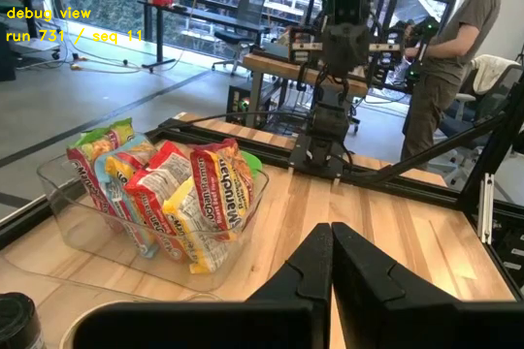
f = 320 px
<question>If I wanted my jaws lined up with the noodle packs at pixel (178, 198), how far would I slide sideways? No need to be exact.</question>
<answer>0.17 m to the left.</answer>
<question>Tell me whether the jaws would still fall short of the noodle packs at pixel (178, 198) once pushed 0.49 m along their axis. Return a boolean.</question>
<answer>False</answer>
